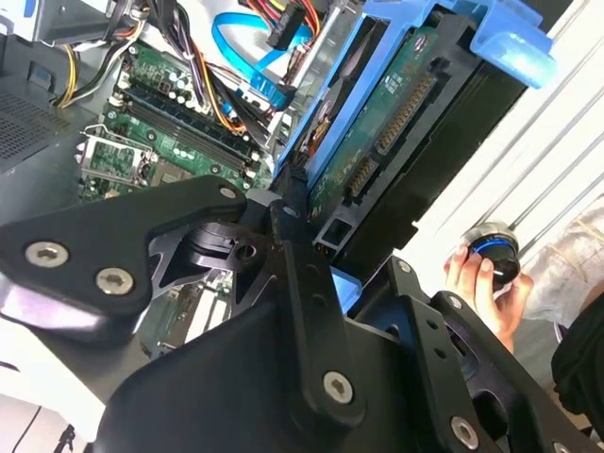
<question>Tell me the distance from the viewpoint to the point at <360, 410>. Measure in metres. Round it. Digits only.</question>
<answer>0.06</answer>
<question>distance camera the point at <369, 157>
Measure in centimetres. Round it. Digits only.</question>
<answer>11</answer>
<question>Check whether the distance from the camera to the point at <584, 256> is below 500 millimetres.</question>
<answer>No</answer>
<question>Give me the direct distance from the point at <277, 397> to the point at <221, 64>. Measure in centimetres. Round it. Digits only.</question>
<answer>32</answer>
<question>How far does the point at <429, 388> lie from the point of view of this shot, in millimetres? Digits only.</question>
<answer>72</answer>
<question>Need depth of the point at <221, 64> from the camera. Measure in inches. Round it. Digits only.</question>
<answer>13</answer>
